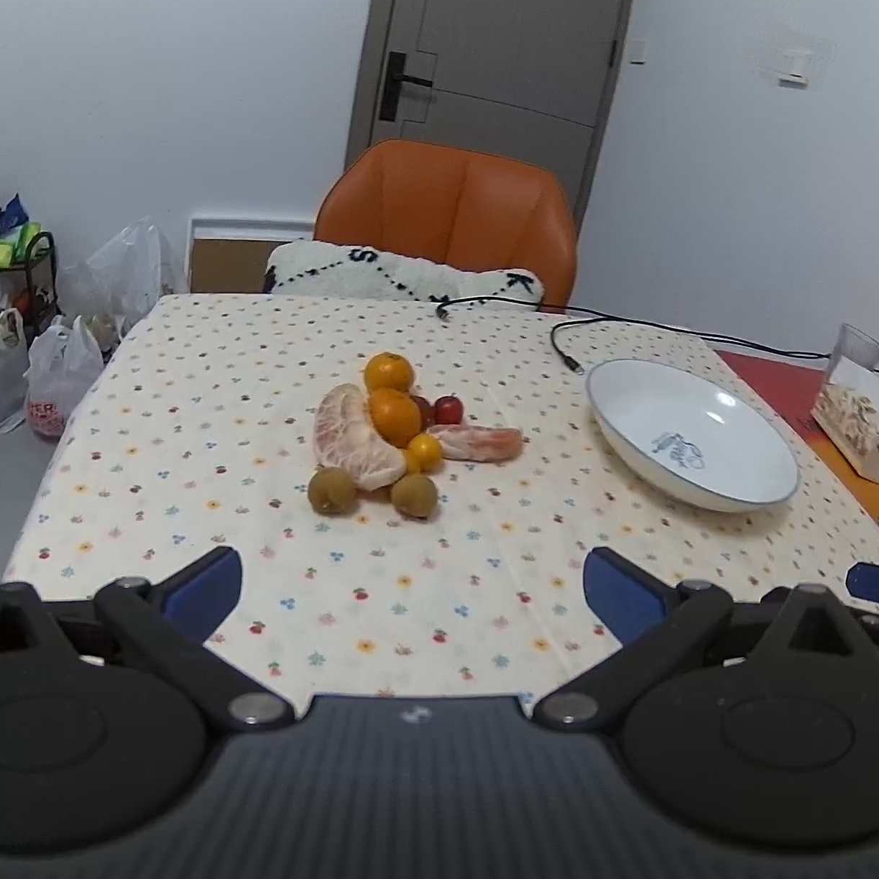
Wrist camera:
- Does the plastic bag at pixel 67,361 fall inside the right half of the frame?
- No
- From the camera's own point of view, is the white plate at pixel 701,445 toward its right or left?
- Right
- Moving sideways at a steady speed, the plastic bag at pixel 67,361 would exit the picture quickest by heading which way, right or left?
- Left
